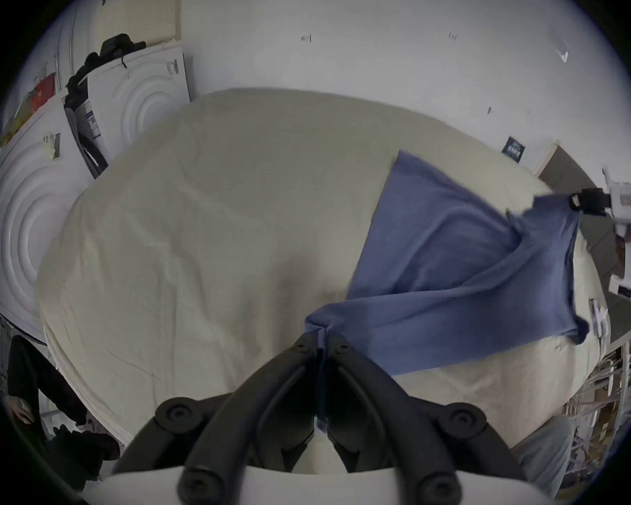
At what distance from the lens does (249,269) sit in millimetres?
201

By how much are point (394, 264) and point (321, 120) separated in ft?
1.420

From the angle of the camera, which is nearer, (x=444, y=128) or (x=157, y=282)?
(x=157, y=282)

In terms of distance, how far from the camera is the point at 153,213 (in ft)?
0.759

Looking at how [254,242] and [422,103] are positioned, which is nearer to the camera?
[254,242]

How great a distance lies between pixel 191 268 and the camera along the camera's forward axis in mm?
195

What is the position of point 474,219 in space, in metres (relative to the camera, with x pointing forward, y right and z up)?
(0.267, 0.273, 0.058)

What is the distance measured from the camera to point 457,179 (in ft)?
1.136

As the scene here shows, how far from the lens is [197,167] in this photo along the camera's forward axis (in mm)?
293

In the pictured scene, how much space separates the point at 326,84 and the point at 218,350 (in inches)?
41.83

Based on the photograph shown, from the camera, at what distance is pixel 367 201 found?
0.889 feet

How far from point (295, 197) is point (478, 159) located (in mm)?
654

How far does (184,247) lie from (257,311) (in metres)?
0.123

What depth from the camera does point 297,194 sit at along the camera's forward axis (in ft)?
0.876

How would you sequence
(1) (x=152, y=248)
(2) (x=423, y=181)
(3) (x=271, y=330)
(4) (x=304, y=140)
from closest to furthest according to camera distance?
1. (3) (x=271, y=330)
2. (1) (x=152, y=248)
3. (2) (x=423, y=181)
4. (4) (x=304, y=140)

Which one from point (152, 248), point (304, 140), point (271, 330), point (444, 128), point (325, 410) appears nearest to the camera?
point (325, 410)

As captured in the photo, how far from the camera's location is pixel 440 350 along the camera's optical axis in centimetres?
14.7

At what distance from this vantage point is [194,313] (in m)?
0.170

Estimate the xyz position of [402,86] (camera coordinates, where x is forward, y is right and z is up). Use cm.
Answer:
(65.5, 39.9, 78.2)

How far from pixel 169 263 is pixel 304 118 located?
460mm

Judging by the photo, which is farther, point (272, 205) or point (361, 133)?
point (361, 133)

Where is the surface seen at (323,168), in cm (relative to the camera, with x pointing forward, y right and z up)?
(30.5, 1.2, 13.7)

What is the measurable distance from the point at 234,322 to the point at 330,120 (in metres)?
0.509
